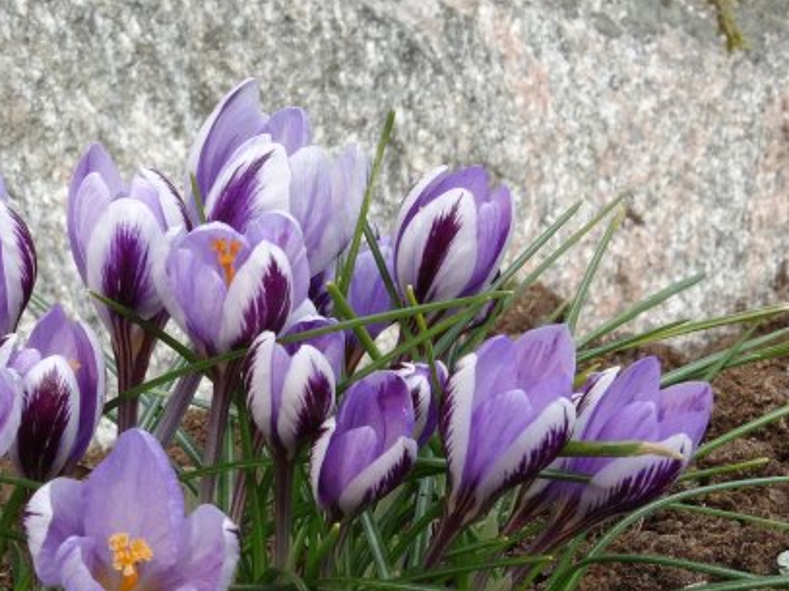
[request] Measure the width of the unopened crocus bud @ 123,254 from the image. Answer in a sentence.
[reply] The span of the unopened crocus bud @ 123,254 from edge to edge is 19 millimeters.
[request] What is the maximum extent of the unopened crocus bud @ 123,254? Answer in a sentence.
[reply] The longest side of the unopened crocus bud @ 123,254 is approximately 45 millimeters.
